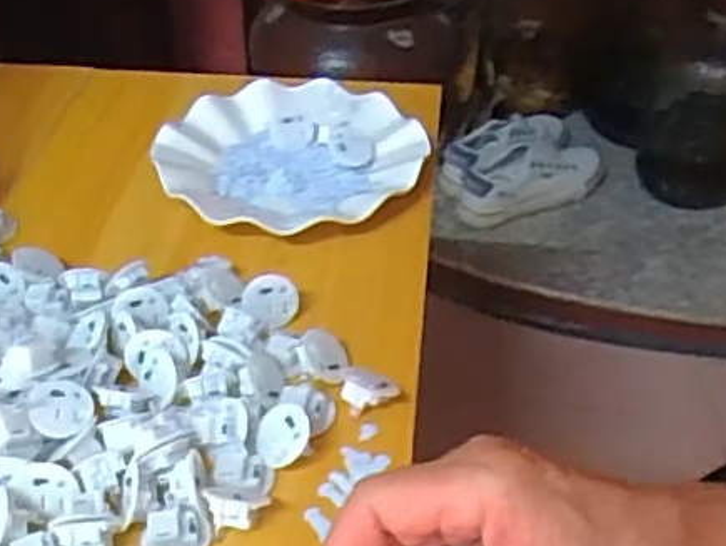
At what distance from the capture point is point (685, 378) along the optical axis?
4.115ft

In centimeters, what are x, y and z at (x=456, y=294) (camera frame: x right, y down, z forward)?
(12.4, 2.9, 126.7)

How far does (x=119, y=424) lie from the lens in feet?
1.526

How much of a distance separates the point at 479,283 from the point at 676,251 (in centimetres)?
28.9

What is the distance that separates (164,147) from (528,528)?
45.3cm

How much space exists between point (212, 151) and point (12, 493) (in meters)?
0.322

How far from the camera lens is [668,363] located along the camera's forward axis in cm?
127.0

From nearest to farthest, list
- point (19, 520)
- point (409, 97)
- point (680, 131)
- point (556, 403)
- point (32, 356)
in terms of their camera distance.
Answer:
point (19, 520) < point (32, 356) < point (409, 97) < point (556, 403) < point (680, 131)

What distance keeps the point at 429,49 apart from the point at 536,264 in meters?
0.347

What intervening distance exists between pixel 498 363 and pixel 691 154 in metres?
0.431

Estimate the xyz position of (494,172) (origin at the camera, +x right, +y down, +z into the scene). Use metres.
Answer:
(0.188, -0.143, 1.362)

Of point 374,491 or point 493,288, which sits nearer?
point 374,491

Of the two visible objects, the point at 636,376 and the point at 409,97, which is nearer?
the point at 409,97

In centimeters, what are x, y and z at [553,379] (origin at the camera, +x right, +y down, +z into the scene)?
(25.5, 14.4, 127.3)

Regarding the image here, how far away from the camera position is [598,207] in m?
1.403

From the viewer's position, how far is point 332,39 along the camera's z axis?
50.87 inches

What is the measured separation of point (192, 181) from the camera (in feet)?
2.130

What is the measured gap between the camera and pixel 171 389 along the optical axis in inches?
19.34

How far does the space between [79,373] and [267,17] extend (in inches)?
35.11

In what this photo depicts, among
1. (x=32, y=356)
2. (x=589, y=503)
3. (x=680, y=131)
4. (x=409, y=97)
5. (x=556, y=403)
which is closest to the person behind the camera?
(x=589, y=503)

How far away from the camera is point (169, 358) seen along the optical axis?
49.9cm

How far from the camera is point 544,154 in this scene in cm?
138.4

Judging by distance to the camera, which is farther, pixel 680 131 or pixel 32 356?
pixel 680 131
